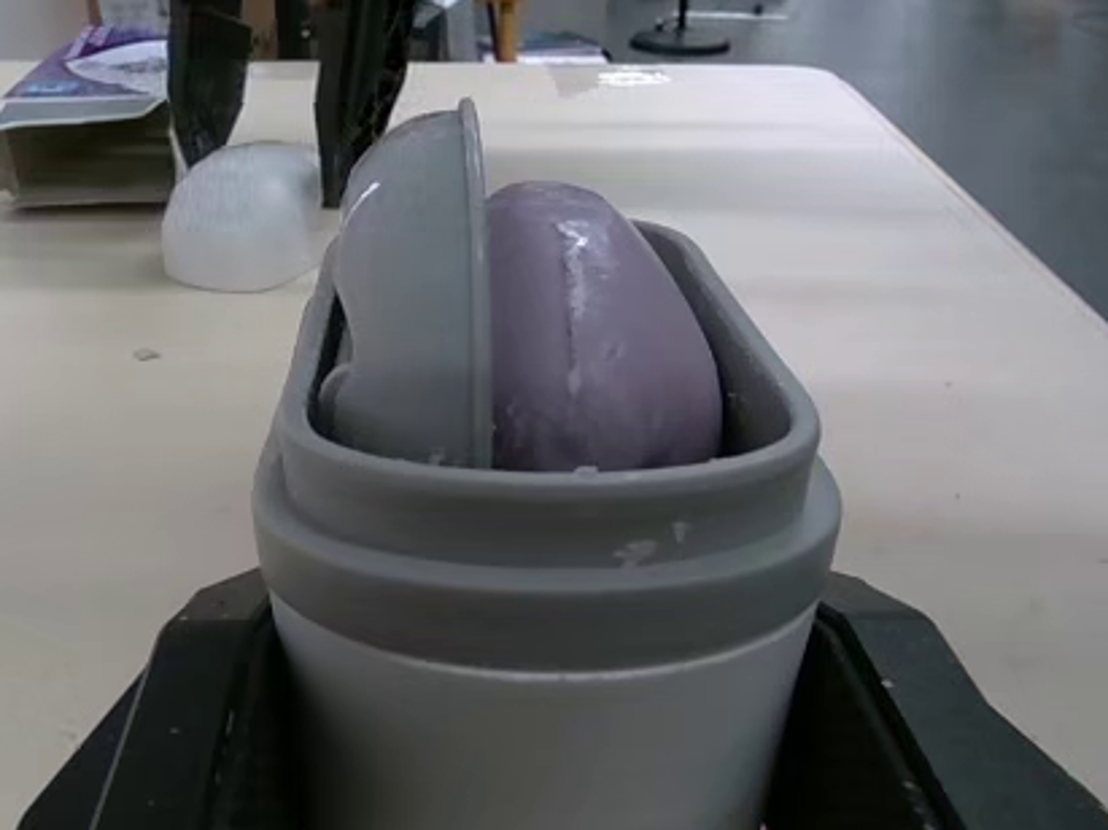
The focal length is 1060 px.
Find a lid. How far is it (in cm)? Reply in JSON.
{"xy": [235, 219], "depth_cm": 30.2}
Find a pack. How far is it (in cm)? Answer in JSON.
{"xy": [74, 122], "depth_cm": 33.3}
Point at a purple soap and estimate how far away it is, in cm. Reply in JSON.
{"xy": [589, 330], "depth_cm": 7.3}
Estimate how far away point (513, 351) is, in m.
0.07
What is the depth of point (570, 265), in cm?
7.6
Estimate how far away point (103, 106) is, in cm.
32.8
